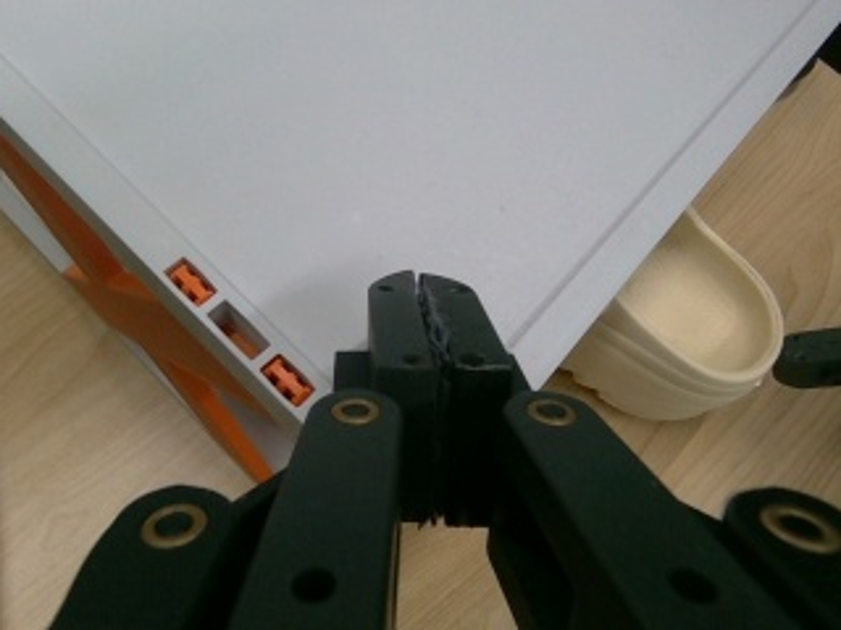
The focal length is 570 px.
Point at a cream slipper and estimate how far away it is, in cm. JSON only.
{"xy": [674, 353], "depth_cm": 24.2}
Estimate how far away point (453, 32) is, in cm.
14.9
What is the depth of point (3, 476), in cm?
24.4
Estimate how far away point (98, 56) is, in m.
0.128
